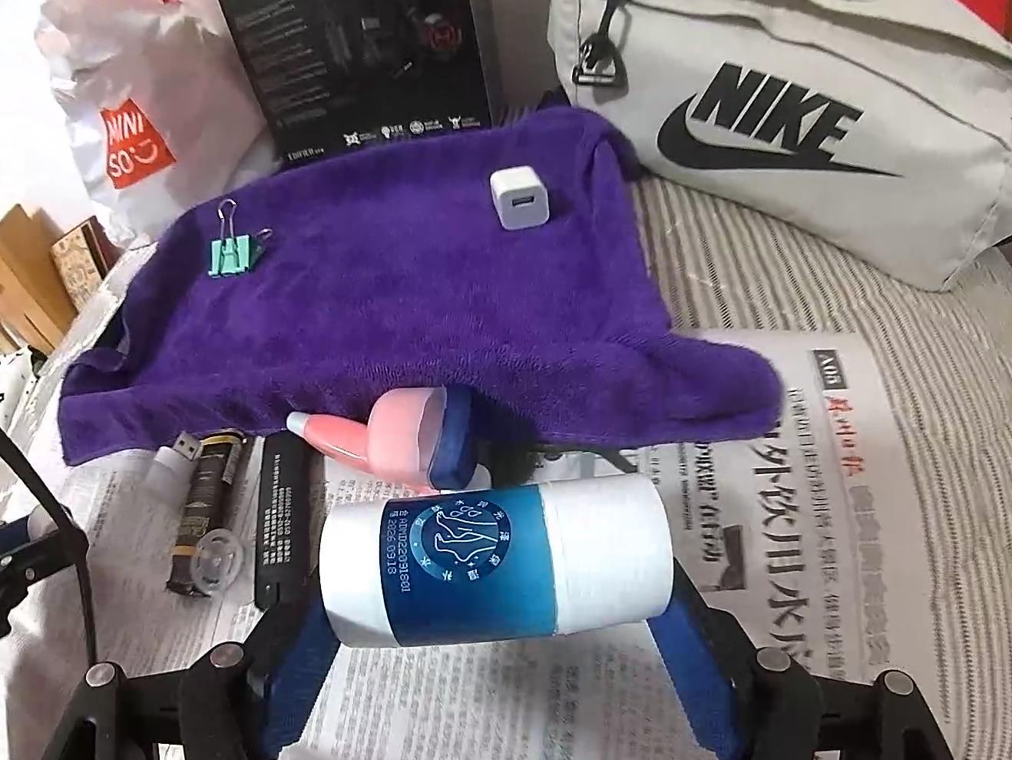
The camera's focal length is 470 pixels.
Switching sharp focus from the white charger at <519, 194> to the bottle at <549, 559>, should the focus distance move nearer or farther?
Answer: nearer
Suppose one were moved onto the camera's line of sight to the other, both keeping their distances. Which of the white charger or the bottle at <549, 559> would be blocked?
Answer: the white charger
